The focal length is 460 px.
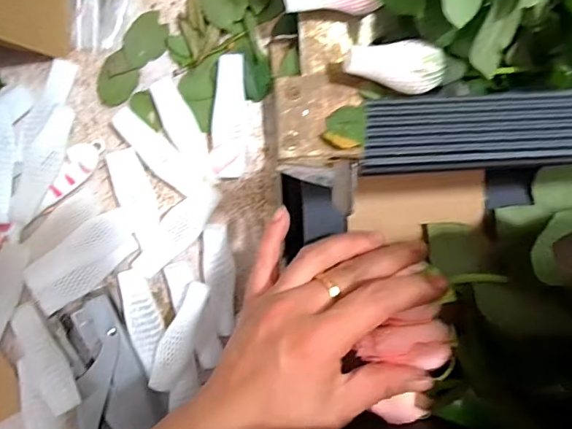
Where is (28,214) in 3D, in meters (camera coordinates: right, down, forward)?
(-0.189, 0.000, 0.313)

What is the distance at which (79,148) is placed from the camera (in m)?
0.319

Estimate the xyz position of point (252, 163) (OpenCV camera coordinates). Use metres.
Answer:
(-0.028, -0.041, 0.361)

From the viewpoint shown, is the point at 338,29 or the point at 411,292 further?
the point at 338,29

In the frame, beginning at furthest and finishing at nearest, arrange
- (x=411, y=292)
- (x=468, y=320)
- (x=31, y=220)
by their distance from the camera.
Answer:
(x=31, y=220)
(x=468, y=320)
(x=411, y=292)

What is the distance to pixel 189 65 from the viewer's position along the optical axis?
34.1cm

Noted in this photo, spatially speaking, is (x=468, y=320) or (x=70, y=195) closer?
(x=468, y=320)

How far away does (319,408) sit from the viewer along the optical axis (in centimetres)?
22.7

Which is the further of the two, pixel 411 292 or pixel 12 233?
pixel 12 233

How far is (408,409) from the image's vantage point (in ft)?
0.846

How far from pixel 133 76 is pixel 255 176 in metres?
0.123

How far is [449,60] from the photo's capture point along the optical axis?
32.3 cm

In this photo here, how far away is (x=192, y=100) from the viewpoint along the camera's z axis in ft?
1.117

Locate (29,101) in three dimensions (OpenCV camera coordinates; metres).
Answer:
(-0.191, -0.085, 0.314)

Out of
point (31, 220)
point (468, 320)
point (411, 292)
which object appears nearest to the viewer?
point (411, 292)

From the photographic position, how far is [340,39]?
0.342 metres

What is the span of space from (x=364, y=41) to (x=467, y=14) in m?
0.076

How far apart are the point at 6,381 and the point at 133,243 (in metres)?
0.154

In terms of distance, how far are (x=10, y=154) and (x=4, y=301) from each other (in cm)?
11.4

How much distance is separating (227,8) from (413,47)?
138 millimetres

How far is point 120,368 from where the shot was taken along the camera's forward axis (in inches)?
13.29

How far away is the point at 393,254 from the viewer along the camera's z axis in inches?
10.05

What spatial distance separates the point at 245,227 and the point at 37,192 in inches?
6.37
